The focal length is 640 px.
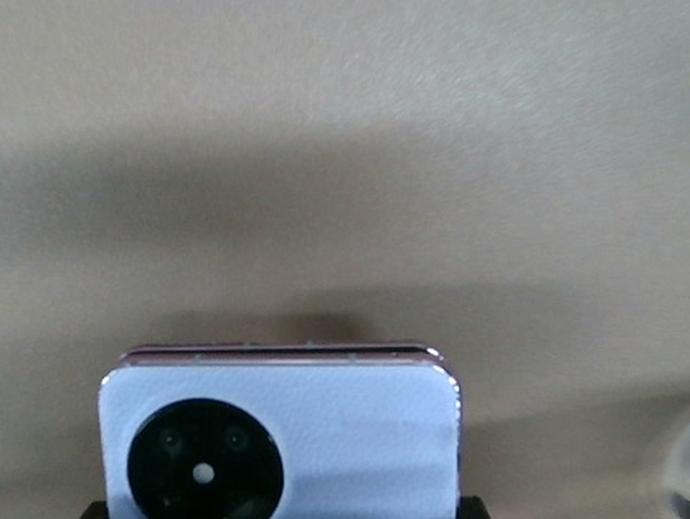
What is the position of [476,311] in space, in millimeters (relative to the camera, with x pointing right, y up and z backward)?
(38, -15, -184)

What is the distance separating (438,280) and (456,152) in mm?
36

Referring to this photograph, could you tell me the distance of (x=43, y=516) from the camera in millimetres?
195

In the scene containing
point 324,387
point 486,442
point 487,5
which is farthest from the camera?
point 486,442

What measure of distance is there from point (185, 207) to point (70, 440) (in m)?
0.081

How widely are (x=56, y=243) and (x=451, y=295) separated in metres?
0.114

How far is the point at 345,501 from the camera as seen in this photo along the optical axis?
0.418ft

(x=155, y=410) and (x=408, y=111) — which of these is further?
(x=408, y=111)

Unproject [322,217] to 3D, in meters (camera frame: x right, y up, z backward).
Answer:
(-0.006, 0.012, -0.180)

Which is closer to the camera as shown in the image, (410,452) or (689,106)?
(410,452)

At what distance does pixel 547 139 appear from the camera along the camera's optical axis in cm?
17.6

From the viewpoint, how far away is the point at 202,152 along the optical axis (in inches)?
6.96

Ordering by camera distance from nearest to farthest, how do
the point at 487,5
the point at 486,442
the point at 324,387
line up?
the point at 324,387 < the point at 487,5 < the point at 486,442

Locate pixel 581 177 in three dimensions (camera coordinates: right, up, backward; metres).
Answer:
(0.065, 0.022, -0.178)

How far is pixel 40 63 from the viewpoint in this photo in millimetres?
172

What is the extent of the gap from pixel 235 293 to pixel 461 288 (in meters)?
0.065

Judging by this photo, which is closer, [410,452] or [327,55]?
[410,452]

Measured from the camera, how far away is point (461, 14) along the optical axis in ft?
0.561

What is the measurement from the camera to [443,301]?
18.4 centimetres

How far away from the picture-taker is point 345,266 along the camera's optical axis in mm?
182

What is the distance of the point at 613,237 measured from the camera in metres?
0.181

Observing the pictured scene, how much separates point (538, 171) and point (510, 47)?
34mm

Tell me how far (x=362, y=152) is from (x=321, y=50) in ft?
0.096
